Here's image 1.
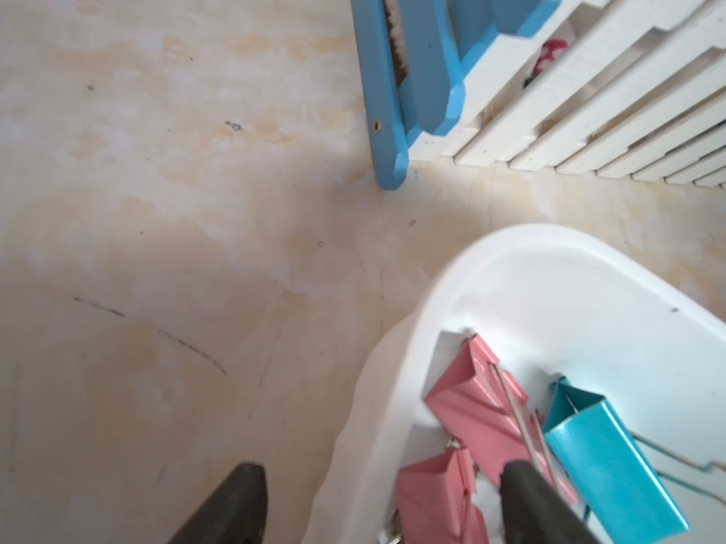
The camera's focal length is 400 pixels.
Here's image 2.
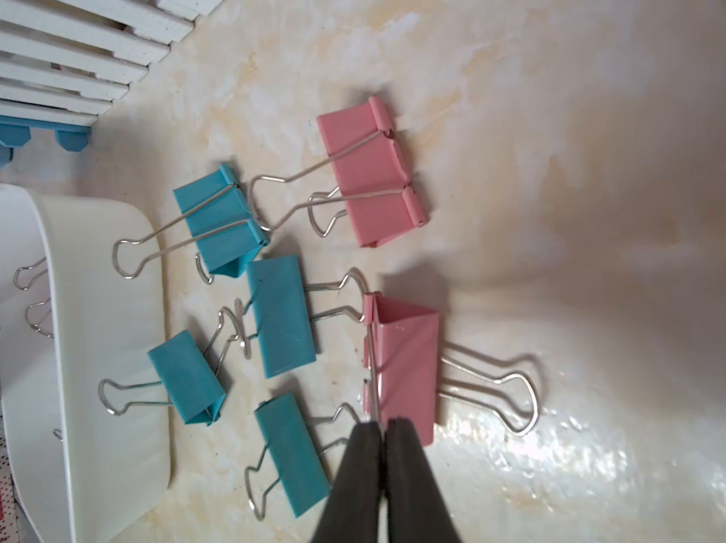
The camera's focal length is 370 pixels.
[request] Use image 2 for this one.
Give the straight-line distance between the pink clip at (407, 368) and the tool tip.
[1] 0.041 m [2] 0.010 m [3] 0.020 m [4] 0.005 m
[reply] 1
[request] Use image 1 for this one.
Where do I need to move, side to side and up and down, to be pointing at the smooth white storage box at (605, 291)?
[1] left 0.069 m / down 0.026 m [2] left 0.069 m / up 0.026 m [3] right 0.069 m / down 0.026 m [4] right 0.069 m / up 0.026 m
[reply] 4
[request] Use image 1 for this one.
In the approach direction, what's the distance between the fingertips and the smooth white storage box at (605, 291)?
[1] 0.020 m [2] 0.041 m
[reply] 2
